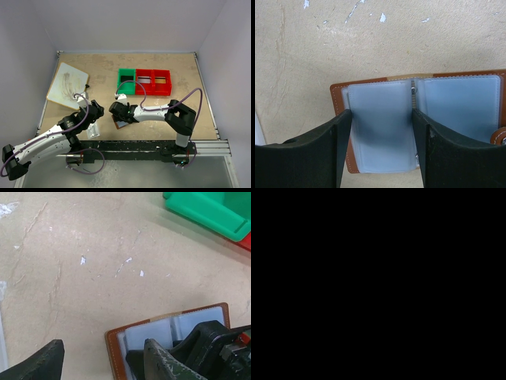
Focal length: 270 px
Input: Along the viewing direction, how far away is the surface at (242, 233)?
Output: Roughly 13.4 inches.
Input: Determine the distance from the surface at (51, 357) to the surface at (9, 306).
Output: Just about 5.4 inches.
Input: Who is nearer to the camera, the surface at (60, 245) or the surface at (229, 341)?
Output: The surface at (229, 341).
Input: Camera-wise, the surface at (229, 358) or the surface at (9, 306), which is closer?
Output: The surface at (229, 358) is in front.
Input: Of the surface at (248, 272) and the surface at (51, 357), which sits deeper in the scene?
Output: The surface at (248, 272), it's more distant.
Input: The surface at (242, 233) to the surface at (229, 358), how far?
Output: Looks like 8.5 inches.
